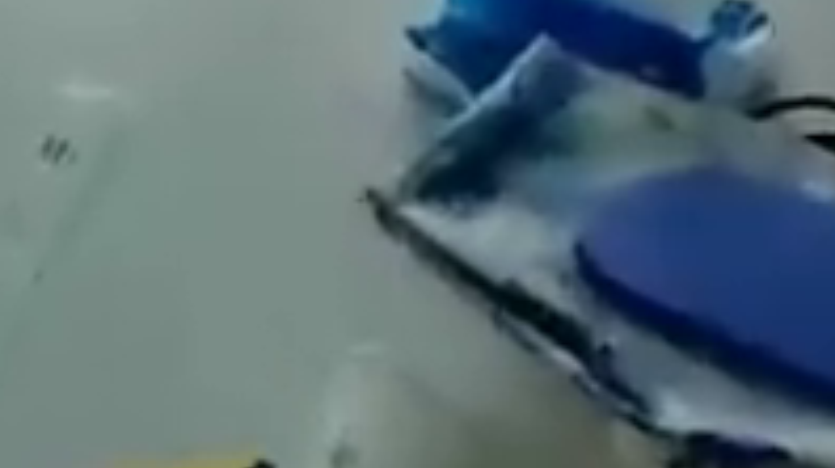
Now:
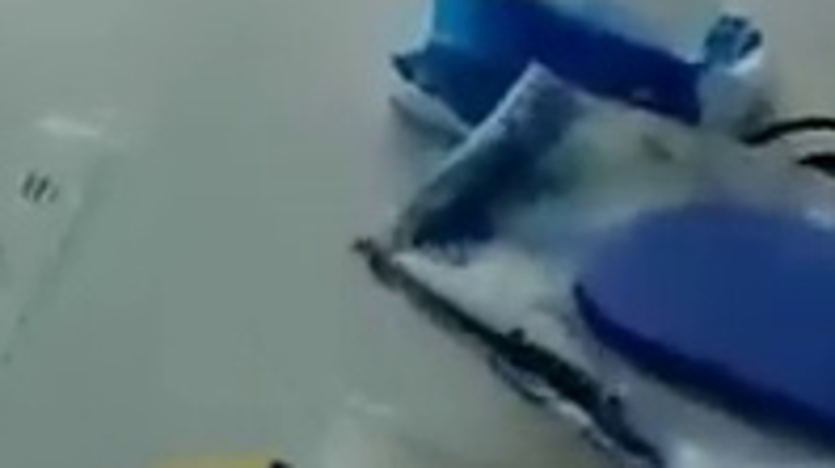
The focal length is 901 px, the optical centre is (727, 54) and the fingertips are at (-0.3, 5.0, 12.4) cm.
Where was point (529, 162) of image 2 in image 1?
[533, 125]
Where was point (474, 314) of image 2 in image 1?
[474, 265]
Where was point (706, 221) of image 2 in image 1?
[706, 187]
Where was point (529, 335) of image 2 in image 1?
[524, 284]
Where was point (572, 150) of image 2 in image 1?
[576, 118]
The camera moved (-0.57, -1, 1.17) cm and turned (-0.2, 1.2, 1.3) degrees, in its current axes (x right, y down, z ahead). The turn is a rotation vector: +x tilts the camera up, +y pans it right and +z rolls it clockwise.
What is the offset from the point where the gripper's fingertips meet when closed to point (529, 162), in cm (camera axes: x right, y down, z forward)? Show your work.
Same point in image 1: (533, 125)
Lens distortion: small
Without the rotation = (533, 125) rotated by (0.2, -1.2, -1.3) degrees = (515, 127)
Shift in y = 127 - 162 = -35 px
Pixels from centre = 127 - 54 = 73 px
Depth = (focal length × move down - pixels from centre × move ahead) / shift = (901 × (-1) - 73 × 1.17) / (-35) = (-901 - 85.41) / (-35) = -986.41 / (-35) = 28.2 cm
Right of the camera = (x - centre x) × depth / focal length = (529 - 727) × 28.2 / 901 = -6.2 cm
Down from the camera = (y - centre y) × depth / focal length = (162 - 54) × 28.2 / 901 = 3.4 cm
Offset = (right, down, depth) - fingertips = (-6.2, 3.4, 28.2) - (-0.3, 5.0, 12.4) = (-5.9, -1.6, 15.8) cm
Between the fingers? no
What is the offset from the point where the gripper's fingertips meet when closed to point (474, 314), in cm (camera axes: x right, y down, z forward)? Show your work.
Same point in image 1: (474, 265)
Lens distortion: too large to triangulate
Depth ≈ 23.5 cm
Right of the camera ≈ -7.0 cm
Down from the camera ≈ 7.2 cm
Offset = (right, down, depth) - fingertips = (-7.0, 7.2, 23.5) - (-0.3, 5.0, 12.4) = (-6.7, 2.2, 11.1) cm
Between the fingers? no
